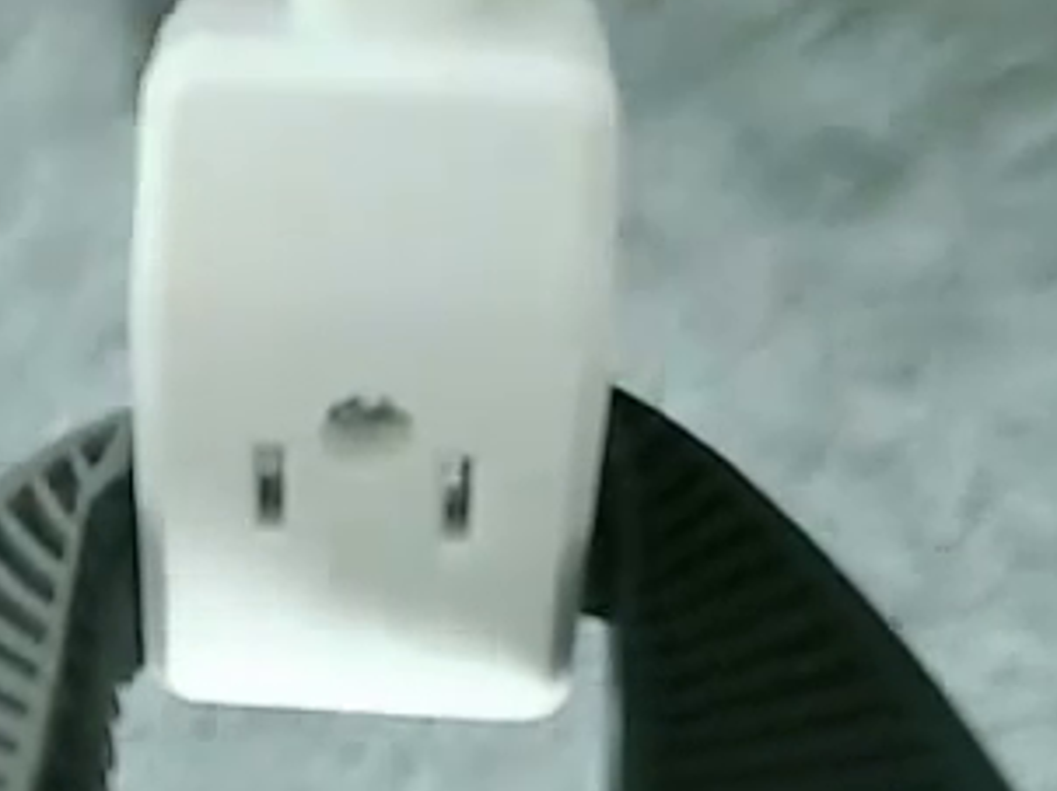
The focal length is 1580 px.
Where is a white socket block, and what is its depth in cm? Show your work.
Position in the image: (369, 285)
Opposite edges: (129, 284), (612, 310)
Span in pixels = √((612 - 129)² + (310 - 284)²) = 484 px
Actual span ≈ 3.2 cm
Depth = focal length · actual span / span in pixels = 1580 · 3.2 / 484 = 10.4 cm
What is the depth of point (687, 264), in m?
0.20
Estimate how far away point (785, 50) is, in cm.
19.0
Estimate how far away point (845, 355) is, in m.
0.20
